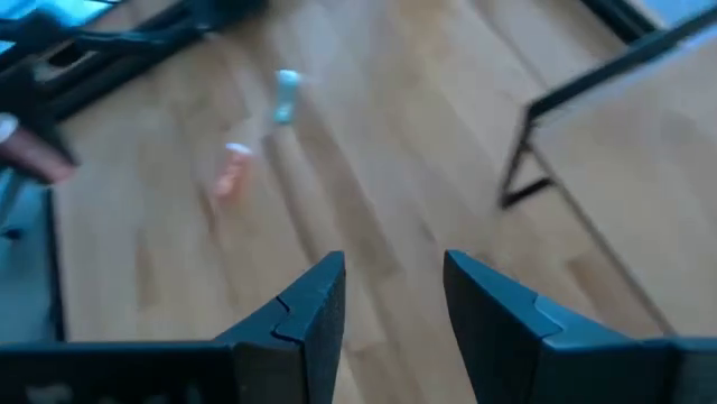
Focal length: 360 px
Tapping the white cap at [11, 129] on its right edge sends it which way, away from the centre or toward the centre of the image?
Away from the centre.
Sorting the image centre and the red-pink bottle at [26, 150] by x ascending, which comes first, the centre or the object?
The object.
